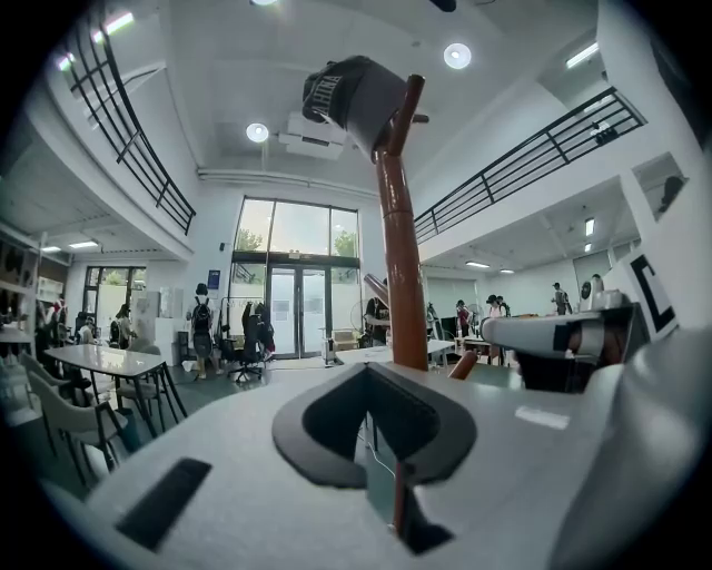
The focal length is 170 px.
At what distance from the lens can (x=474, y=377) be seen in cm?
206.0

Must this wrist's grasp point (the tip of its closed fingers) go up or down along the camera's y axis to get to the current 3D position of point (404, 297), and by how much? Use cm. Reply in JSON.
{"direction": "up", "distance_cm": 4.0}

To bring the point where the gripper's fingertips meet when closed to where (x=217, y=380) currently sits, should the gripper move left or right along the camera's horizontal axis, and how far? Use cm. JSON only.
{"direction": "left", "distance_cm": 235.0}

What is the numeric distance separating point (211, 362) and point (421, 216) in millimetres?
5879

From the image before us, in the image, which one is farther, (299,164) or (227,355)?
(299,164)

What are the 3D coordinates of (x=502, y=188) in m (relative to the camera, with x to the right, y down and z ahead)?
(2.497, -1.639, 2.181)

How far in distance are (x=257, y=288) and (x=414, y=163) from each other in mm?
5265

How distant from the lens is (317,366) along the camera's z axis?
123.95 inches

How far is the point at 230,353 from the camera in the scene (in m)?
2.560

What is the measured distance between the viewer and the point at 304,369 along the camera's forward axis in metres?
2.979

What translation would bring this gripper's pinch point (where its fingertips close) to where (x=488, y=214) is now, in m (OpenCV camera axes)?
(2.260, -1.245, 2.290)

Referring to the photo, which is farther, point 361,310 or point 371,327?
point 361,310

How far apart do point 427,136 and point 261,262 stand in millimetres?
5059

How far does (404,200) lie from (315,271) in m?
4.302

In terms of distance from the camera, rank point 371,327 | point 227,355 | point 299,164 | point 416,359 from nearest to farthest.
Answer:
point 416,359 → point 371,327 → point 227,355 → point 299,164

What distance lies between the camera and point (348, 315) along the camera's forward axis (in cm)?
435.8

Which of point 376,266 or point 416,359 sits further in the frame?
point 376,266

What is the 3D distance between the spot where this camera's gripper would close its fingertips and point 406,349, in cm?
4.0

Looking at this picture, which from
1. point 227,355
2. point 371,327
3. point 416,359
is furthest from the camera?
point 227,355

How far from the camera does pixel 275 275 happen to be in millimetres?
3844

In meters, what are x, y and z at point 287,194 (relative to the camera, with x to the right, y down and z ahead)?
(-1.993, -2.437, 4.134)

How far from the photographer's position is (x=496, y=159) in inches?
89.17

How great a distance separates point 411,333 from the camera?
0.441 ft

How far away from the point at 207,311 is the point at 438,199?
5413 millimetres

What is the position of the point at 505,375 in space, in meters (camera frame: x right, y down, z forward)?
(2.189, 1.407, 1.844)

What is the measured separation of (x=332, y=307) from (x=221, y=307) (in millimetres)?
2586

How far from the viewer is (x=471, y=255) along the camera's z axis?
401.6cm
